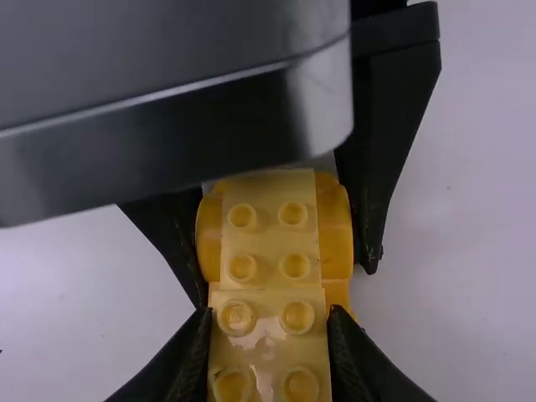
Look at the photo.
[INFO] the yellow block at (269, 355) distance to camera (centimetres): 8.5
